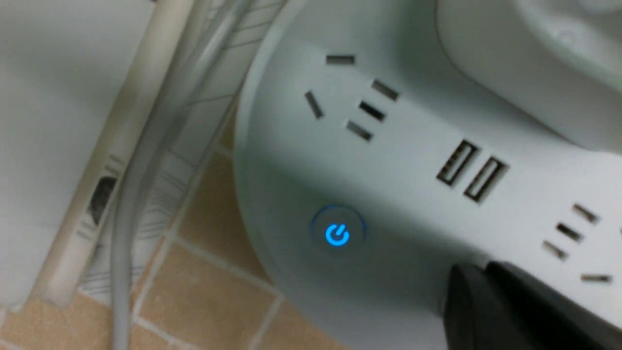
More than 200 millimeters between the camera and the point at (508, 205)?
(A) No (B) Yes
(A)
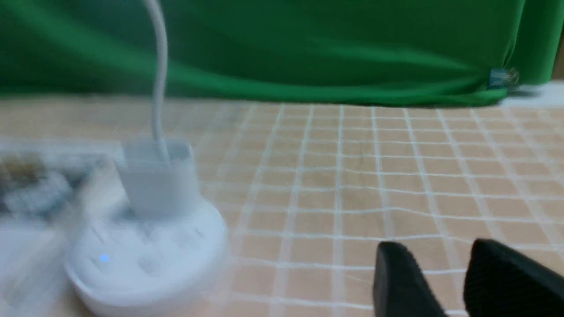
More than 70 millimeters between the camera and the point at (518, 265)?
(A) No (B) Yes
(B)
